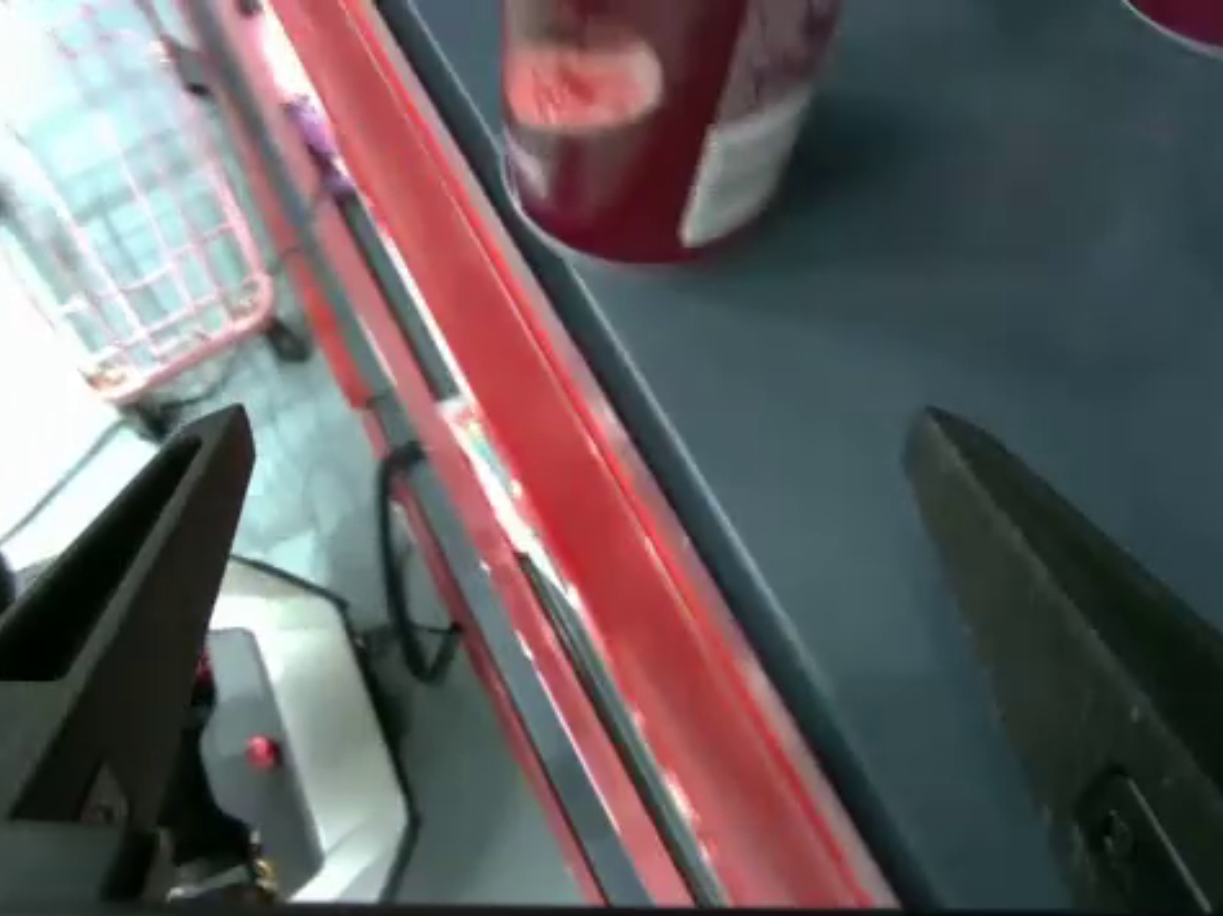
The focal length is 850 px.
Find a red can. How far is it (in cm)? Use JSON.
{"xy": [656, 86], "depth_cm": 14.1}
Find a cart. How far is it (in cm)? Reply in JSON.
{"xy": [50, 94], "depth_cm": 134.8}
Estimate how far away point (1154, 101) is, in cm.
21.0
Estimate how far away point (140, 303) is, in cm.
122.0
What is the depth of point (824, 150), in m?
0.204
